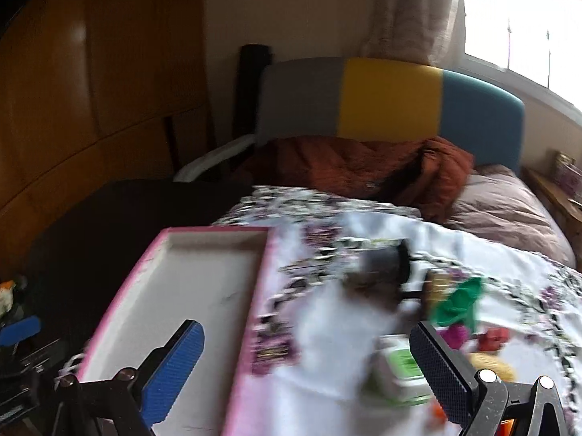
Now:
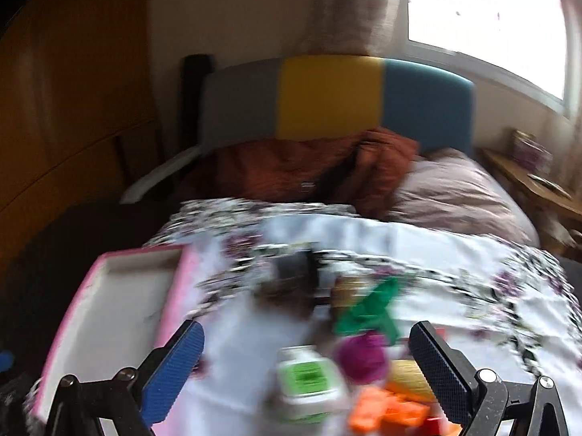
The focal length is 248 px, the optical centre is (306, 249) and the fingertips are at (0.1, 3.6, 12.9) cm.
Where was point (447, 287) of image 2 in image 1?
[505, 294]
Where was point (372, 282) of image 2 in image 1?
[450, 282]
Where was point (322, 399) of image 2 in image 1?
[423, 383]
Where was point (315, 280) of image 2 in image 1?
[404, 275]
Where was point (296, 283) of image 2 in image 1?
[382, 277]
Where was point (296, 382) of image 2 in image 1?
[404, 366]
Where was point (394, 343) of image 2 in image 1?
[471, 338]
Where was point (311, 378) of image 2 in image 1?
[413, 364]
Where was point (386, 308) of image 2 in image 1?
[472, 304]
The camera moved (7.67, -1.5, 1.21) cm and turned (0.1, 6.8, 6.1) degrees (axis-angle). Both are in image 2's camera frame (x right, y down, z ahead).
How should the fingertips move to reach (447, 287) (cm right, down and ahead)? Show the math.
Same point in image 1: (505, 294)
Lens distortion: too large to triangulate
Depth by eye ~ 30.4 cm
Right of the camera ~ 19.7 cm
Down from the camera ~ 5.4 cm
From the fingertips = (right, down, depth) - fingertips = (19.7, 5.4, 30.4) - (0.1, 3.6, 12.9) = (19.6, 1.8, 17.5) cm
Between the fingers? no
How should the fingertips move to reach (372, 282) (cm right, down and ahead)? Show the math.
Same point in image 1: (450, 282)
Lens distortion: too large to triangulate
Depth by eye ~ 31.6 cm
Right of the camera ~ 8.6 cm
Down from the camera ~ 4.4 cm
From the fingertips = (right, down, depth) - fingertips = (8.6, 4.4, 31.6) - (0.1, 3.6, 12.9) = (8.5, 0.8, 18.7) cm
Between the fingers? no
